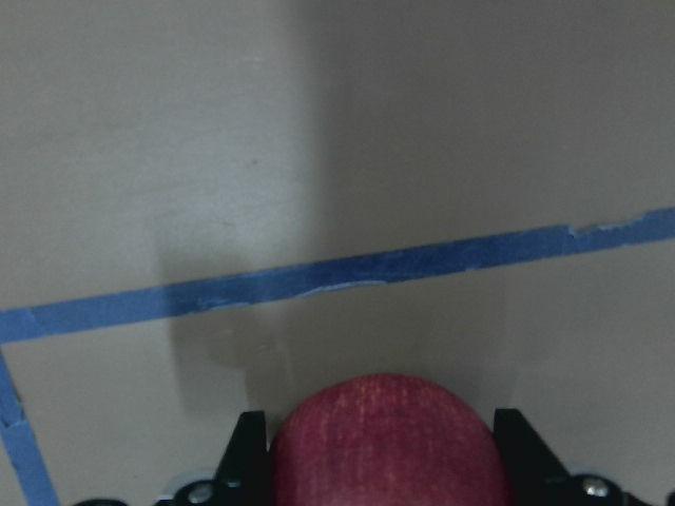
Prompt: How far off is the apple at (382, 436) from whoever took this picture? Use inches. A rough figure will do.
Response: 5 in

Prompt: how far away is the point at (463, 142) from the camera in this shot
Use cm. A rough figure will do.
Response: 14 cm

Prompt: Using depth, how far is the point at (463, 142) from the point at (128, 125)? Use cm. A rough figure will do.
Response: 9 cm

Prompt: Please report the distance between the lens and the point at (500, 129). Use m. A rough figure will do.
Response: 0.14 m

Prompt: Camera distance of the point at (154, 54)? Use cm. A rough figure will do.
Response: 12 cm

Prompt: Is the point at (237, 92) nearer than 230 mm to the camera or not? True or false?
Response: true

